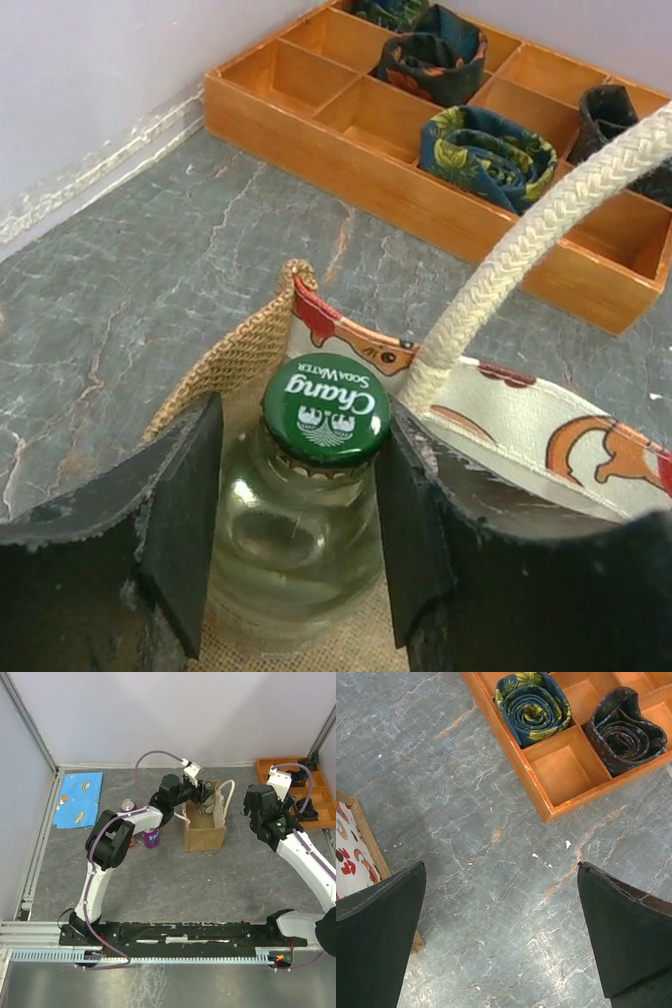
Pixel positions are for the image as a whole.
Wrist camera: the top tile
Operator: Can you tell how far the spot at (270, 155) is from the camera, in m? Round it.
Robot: It's about 0.42m away.
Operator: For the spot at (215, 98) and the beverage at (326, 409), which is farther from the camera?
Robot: That's the spot at (215, 98).
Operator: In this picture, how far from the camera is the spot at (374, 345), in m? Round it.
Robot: Depth: 0.14m.
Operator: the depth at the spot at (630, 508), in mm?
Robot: Estimated at 149mm.
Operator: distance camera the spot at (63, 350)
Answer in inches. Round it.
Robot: About 12in from the camera.
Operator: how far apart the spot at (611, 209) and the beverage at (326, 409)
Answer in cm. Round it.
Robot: approx 37cm
